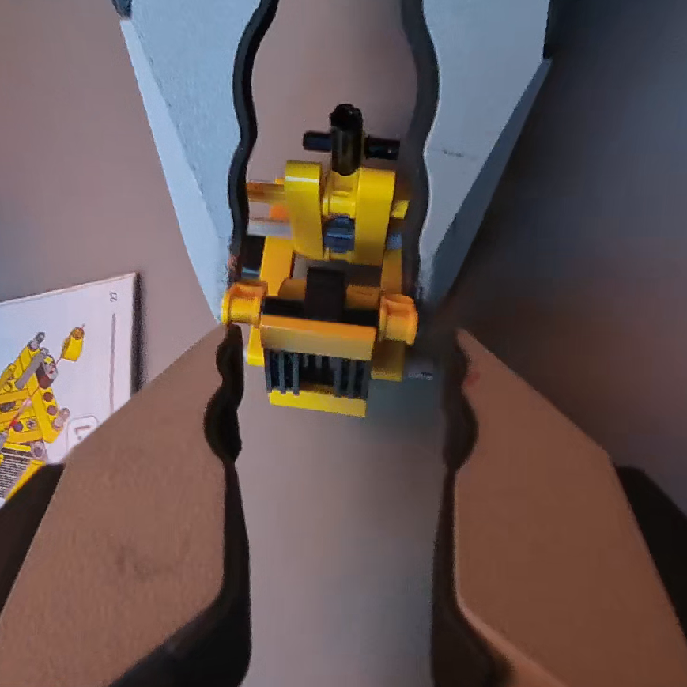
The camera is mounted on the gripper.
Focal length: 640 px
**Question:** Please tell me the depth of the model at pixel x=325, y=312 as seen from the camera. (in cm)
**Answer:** ~13.8 cm

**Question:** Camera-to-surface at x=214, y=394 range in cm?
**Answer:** ~10.6 cm

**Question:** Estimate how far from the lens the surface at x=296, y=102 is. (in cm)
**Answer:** ~21.4 cm

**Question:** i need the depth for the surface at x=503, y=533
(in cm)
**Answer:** ~8.0 cm

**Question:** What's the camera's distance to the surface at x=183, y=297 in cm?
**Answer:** ~20.0 cm

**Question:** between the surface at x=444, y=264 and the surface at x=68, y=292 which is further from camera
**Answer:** The surface at x=68, y=292

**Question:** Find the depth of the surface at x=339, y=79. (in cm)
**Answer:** ~21.2 cm

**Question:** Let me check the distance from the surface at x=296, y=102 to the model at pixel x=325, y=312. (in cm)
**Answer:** ~10.5 cm

